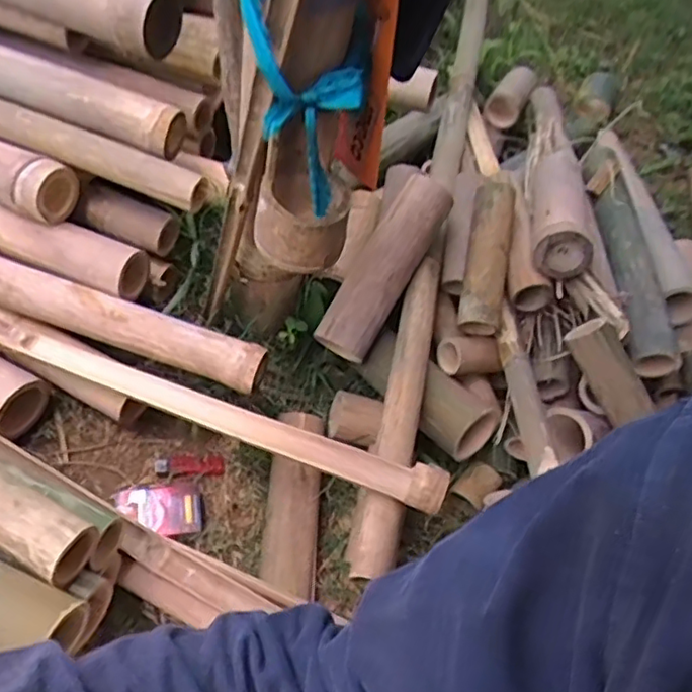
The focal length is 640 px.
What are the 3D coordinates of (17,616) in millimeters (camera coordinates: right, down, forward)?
(-249, 206, 484)

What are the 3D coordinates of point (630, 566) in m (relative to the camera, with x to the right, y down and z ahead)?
(0.086, 0.067, 0.193)

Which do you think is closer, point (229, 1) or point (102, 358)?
point (229, 1)

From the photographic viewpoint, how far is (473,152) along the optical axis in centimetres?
114.9

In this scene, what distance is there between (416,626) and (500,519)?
0.06m

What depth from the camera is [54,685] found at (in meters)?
0.28

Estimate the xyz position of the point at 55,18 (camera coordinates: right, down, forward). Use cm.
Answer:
(-35.0, -39.4, 76.8)

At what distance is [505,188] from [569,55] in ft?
3.66

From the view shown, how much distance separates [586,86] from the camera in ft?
4.56

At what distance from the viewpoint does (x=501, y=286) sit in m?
0.83

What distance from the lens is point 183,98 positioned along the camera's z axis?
33.82 inches

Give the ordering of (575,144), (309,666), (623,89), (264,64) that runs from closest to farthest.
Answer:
1. (309,666)
2. (264,64)
3. (575,144)
4. (623,89)

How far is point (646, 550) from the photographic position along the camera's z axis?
19.1 centimetres

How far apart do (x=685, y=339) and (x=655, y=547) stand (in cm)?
78.1

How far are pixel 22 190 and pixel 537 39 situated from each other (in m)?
1.51

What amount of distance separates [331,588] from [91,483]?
0.32m

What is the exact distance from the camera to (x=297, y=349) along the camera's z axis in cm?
87.1

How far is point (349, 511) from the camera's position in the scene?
829 millimetres

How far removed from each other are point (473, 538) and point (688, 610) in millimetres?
114

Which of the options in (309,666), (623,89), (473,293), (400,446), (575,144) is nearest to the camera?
(309,666)

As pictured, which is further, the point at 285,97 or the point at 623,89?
the point at 623,89

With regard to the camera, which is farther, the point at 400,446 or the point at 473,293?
the point at 473,293

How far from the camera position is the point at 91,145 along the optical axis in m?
0.74
